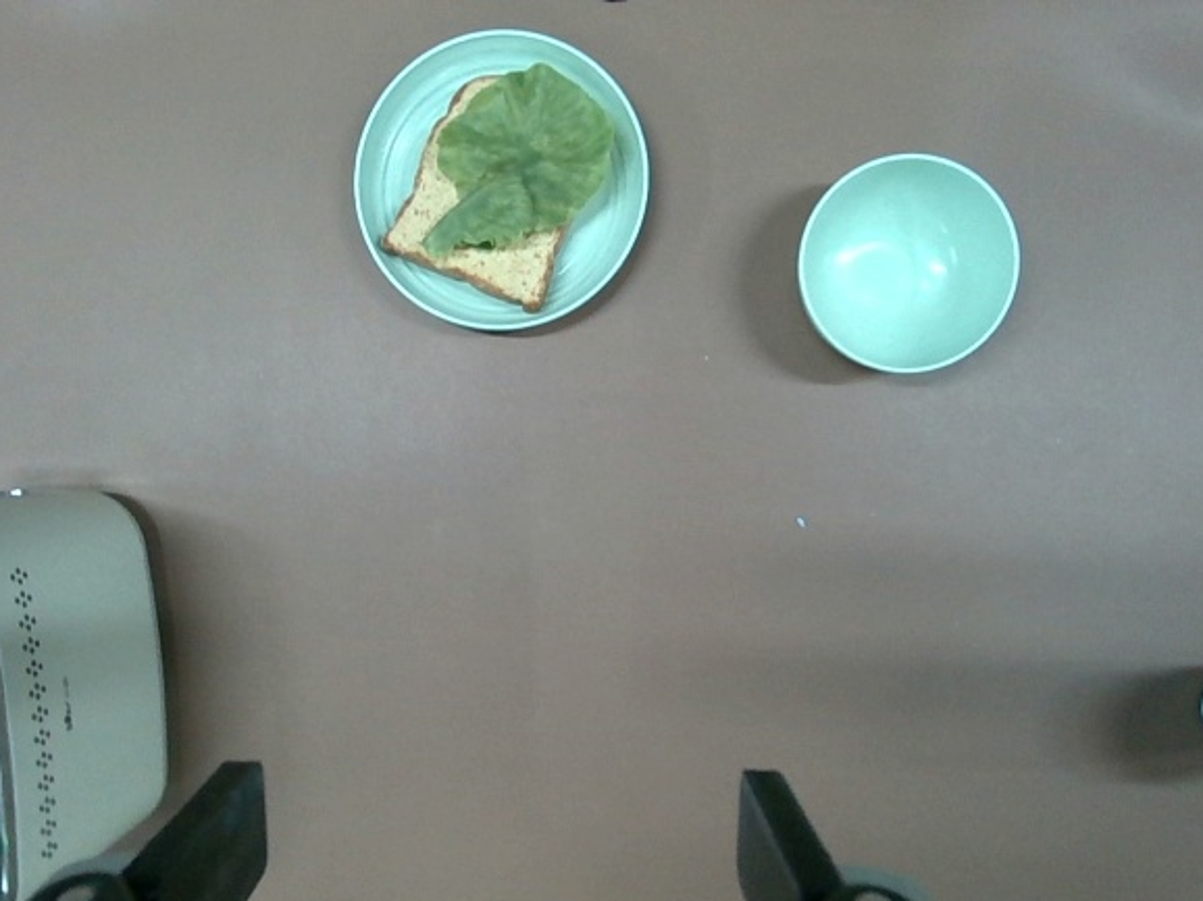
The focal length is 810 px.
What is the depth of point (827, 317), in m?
0.53
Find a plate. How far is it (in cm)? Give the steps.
Pixel: (604, 229)
Edges: (396, 286), (606, 75)
Span in the image = √((606 − 396)² + (286 − 75)²) = 298 px
True span ≈ 20.1 cm
Depth = focal length × true span ÷ span in the image = 810 × 20.1 ÷ 298 = 54.6 cm
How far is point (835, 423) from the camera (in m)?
0.56
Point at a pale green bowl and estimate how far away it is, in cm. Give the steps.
Pixel: (910, 244)
Edges: (800, 263), (1018, 263)
Span in the image = 1018 − 800 = 218 px
True span ≈ 13.3 cm
Depth = focal length × true span ÷ span in the image = 810 × 13.3 ÷ 218 = 49.4 cm
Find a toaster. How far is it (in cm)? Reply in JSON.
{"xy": [21, 660], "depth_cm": 45.1}
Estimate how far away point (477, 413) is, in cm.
57.7
